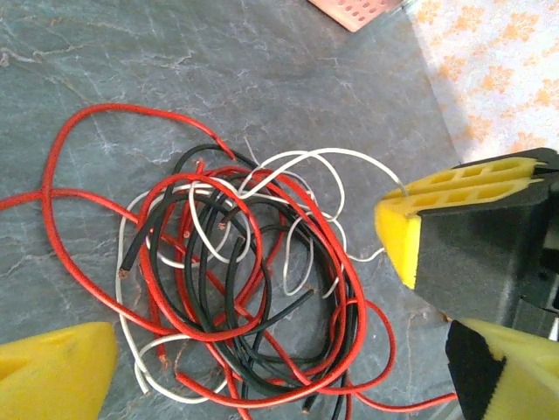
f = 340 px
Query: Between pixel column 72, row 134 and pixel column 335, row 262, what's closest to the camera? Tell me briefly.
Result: Going with pixel column 72, row 134.
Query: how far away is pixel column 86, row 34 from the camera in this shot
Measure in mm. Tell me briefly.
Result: About 177 millimeters.
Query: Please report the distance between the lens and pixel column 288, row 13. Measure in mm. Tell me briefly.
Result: 344 millimeters, roughly.
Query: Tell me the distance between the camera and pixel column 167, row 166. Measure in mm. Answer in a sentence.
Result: It's 185 millimeters away.
